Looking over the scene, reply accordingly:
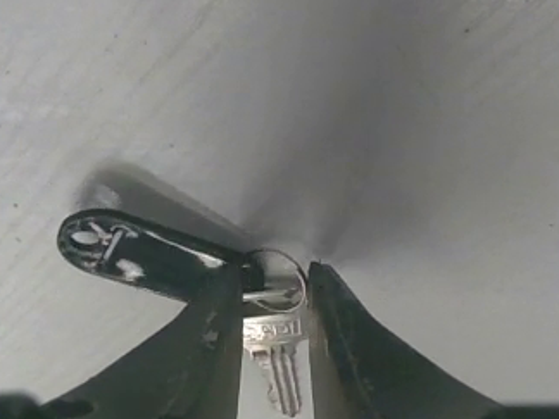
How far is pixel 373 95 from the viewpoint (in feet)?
0.41

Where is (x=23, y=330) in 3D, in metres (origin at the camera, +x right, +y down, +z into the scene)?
(-0.069, 0.033, 0.182)

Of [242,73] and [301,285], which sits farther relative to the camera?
[301,285]

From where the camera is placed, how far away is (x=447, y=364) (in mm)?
172

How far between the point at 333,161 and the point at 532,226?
4.4 centimetres

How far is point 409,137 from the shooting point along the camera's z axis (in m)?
0.13

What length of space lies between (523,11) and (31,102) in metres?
0.10

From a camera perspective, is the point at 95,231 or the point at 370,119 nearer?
the point at 370,119

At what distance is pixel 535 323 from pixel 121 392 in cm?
11.3

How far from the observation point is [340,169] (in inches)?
5.42

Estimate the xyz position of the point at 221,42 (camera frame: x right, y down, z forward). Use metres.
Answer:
(-0.011, -0.031, 0.123)

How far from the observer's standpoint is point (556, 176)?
0.13 meters

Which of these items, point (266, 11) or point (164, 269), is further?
point (164, 269)

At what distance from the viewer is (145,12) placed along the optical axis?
0.12m

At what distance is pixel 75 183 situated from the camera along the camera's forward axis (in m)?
0.15

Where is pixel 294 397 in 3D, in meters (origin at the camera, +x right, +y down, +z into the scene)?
(0.004, 0.051, 0.183)

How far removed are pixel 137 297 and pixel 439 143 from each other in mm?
84

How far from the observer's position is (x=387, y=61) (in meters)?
0.12

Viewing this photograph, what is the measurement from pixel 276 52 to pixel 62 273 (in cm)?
8.2

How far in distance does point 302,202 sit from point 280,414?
3.07 inches

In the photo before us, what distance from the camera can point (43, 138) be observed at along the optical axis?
14.1 cm
